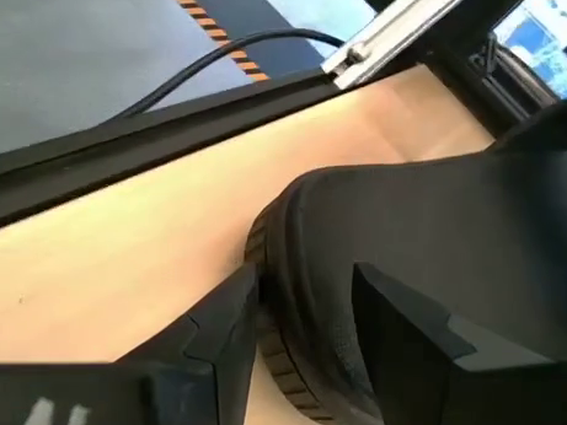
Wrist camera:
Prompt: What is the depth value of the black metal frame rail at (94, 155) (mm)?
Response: about 133 mm

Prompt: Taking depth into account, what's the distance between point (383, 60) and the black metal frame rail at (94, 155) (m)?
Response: about 0.161 m

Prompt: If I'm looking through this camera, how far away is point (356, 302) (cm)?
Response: about 10.2 cm

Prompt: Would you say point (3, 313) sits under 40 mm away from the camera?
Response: no

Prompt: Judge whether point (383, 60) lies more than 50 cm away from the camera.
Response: no

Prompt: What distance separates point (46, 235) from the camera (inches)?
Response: about 4.4 in

